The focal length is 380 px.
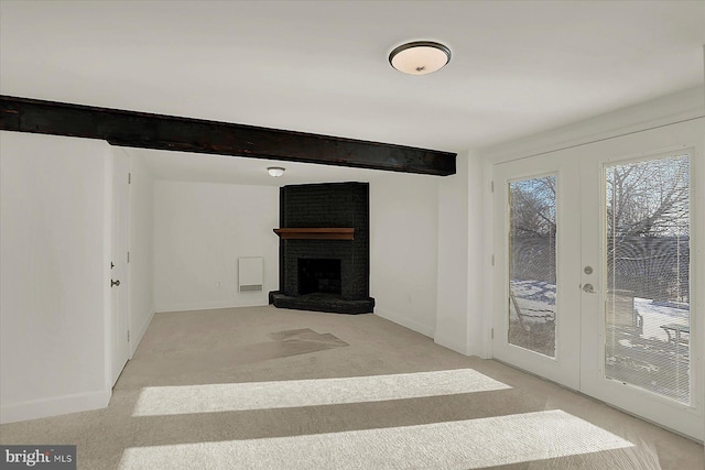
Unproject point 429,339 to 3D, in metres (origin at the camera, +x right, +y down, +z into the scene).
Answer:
(0.94, 1.29, 4.70)

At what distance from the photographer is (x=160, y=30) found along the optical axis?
1.66 metres

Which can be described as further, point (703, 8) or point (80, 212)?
point (80, 212)

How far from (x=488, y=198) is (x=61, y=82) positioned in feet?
12.0

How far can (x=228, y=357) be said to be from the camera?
3.95 meters

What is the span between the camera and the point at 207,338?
466 cm

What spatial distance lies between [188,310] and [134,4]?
18.1ft

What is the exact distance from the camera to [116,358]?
10.7ft

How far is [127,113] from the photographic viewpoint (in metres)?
2.81

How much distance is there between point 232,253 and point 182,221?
3.19ft

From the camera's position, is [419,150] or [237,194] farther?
[237,194]

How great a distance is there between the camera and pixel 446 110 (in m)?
2.76

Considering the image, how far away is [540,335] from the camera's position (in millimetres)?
3445

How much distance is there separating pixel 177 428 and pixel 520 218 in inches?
130

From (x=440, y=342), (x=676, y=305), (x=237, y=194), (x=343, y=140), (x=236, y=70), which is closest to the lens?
(x=236, y=70)

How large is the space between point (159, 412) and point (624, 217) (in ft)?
11.9

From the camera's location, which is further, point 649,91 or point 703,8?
point 649,91

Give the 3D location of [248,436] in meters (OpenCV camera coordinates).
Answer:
(-0.65, 1.26, 2.38)

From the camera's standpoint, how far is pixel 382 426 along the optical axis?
2508 mm

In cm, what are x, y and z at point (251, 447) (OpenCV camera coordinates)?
(-60, 126, 225)

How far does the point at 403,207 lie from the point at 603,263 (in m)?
2.95

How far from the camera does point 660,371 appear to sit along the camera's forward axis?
101 inches

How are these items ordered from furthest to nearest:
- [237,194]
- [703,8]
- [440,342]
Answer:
[237,194], [440,342], [703,8]
